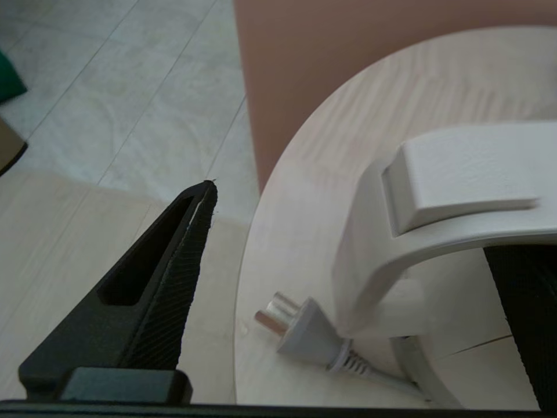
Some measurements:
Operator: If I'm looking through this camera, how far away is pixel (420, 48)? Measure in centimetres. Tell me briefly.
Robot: The camera sees pixel (420, 48) at a depth of 37.3 centimetres.
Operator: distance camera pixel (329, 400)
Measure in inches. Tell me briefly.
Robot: Pixel (329, 400) has a depth from the camera of 8.9 inches.
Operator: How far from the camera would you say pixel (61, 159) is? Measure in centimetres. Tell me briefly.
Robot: Pixel (61, 159) appears at a camera distance of 127.5 centimetres.
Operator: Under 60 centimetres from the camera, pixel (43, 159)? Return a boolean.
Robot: false
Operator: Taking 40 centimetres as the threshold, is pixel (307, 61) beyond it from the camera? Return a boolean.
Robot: true
